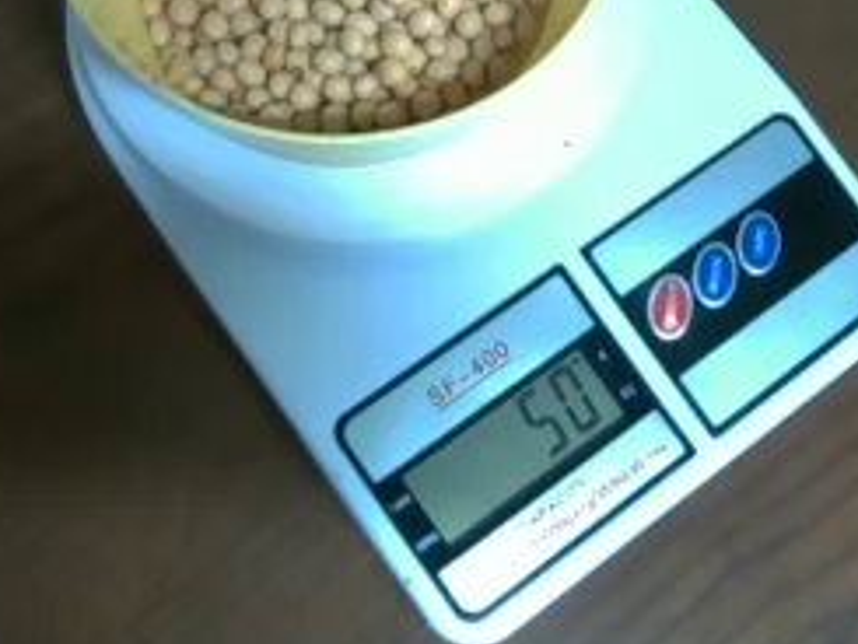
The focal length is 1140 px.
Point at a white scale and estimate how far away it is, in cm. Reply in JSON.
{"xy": [541, 309], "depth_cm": 27.2}
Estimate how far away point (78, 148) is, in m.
0.30
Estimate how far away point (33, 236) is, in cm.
28.9
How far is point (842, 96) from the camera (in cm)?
32.0
